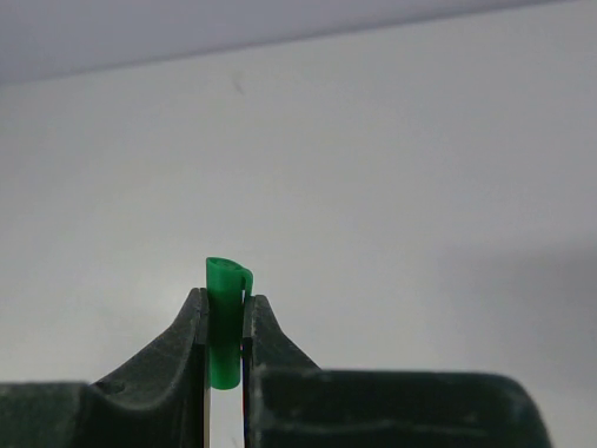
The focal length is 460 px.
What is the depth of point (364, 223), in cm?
39.8
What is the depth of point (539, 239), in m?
0.34
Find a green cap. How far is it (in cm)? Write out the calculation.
Pixel: (227, 278)
Edges: (229, 259), (229, 388)
Size in pixels = 388 - 259 = 129 px
Real size ≈ 4.2 cm
Distance = focal length · real size / size in pixels = 460 · 4.2 / 129 = 15.0 cm
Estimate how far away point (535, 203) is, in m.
0.35
